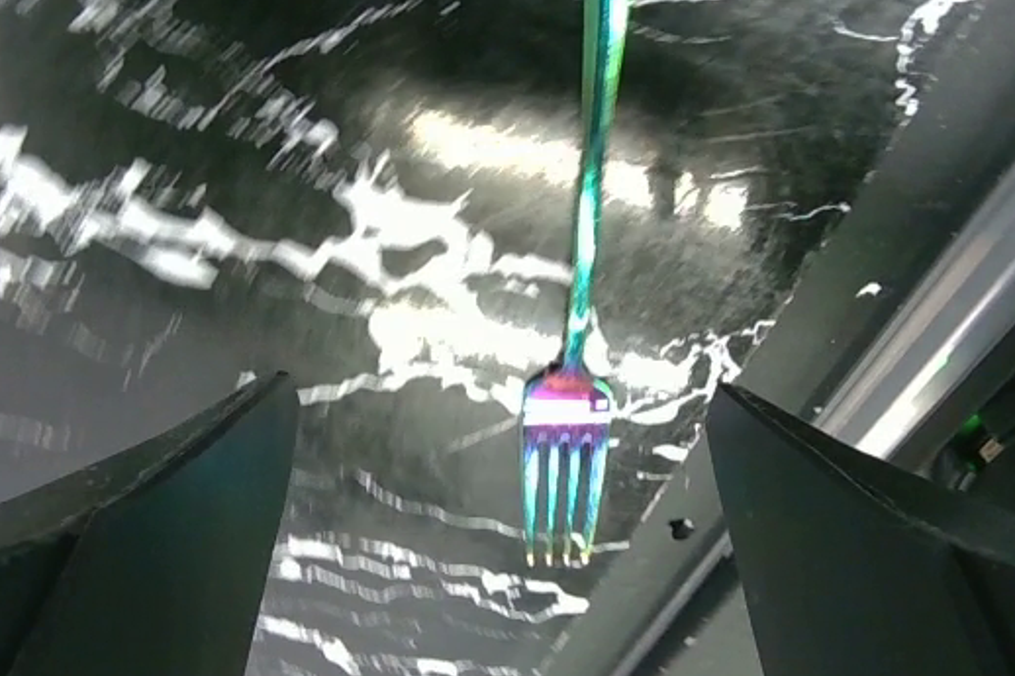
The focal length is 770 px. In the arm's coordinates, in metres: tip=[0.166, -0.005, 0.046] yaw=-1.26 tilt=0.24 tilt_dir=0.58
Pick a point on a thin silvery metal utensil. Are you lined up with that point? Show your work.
Thin silvery metal utensil: at (567, 404)
Where the gripper would land: (510, 287)
Gap right in the image ≈ 0.015 m
Gap up in the image ≈ -0.038 m
Image right, in the arm's axes = (cos(yaw), sin(yaw)) = (cos(-1.26), sin(-1.26)) = (0.306, -0.952)
Image up, in the arm's axes = (-sin(yaw), cos(yaw)) = (0.952, 0.306)
Move = gap right × image right + gap up × image up = 0.015 × (0.306, -0.952) + (-0.038) × (0.952, 0.306) = (-0.032, -0.026) m
Goal = tip + move = (0.166, -0.005) + (-0.032, -0.026) = (0.134, -0.031) m
Length of the move = √((-0.032)² + (-0.026)²) = 0.041 m
Lined up (within 0.02 m)? 0.041 ≥ 0.02, so no
